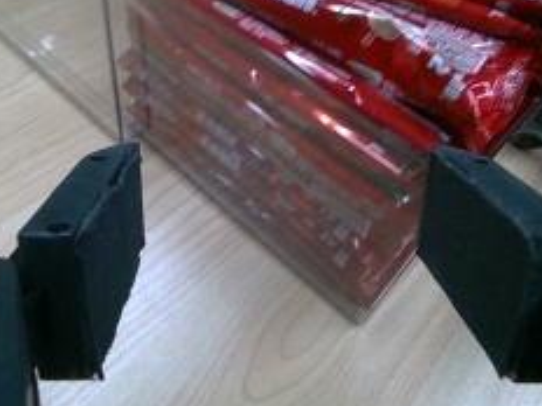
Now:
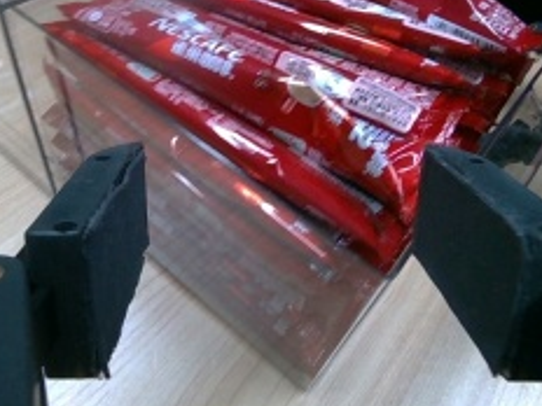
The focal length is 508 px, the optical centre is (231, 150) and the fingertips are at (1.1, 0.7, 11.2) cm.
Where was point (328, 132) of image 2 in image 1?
[406, 63]
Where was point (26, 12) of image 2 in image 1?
out of view
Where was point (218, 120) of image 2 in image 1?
[299, 52]
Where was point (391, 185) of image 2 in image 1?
[467, 107]
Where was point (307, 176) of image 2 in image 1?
[383, 104]
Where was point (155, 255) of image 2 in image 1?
[215, 197]
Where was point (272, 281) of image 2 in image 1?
[339, 207]
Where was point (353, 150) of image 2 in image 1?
[431, 78]
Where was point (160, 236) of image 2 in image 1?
[225, 176]
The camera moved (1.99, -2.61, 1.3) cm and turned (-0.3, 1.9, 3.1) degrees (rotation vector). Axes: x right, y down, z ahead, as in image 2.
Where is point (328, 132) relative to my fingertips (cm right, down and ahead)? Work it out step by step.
Match in image 1: (406, 63)
Lens distortion: small
Corrected for the turn = (406, 63) rotated by (0.3, -1.9, -3.1) degrees = (383, 52)
Parallax in y = 52 - 132 = -80 px
Pixels from centre = 52 - 150 = -98 px
Depth = (focal length * move down - pixels from centre * move ahead) / parallax = (508 * (-2.61) - (-98) * 1.3) / (-80) = (-1325.88 - (-127.4)) / (-80) = -1198.48 / (-80) = 15.0 cm
Right of the camera = (x - centre x) * depth / focal length = (328 - 231) * 15.0 / 508 = 2.9 cm
Down from the camera = (y - centre y) * depth / focal length = (132 - 150) * 15.0 / 508 = -0.5 cm
Offset = (right, down, depth) - fingertips = (2.9, -0.5, 15.0) - (1.1, 0.7, 11.2) = (1.8, -1.2, 3.8) cm
Is that point where the fingertips would close? no
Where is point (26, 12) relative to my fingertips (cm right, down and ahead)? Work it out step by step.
Match in image 1: out of view, so can't triangulate
Estimated depth ≈ 17.8 cm
Right of the camera = (x - centre x) * depth / focal length = (26 - 231) * 17.8 / 508 = -7.2 cm
Down from the camera = (y - centre y) * depth / focal length = (12 - 150) * 17.8 / 508 = -4.8 cm
Offset = (right, down, depth) - fingertips = (-7.2, -4.8, 17.8) - (1.1, 0.7, 11.2) = (-8.3, -5.5, 6.6) cm
Is that point where the fingertips would close? no
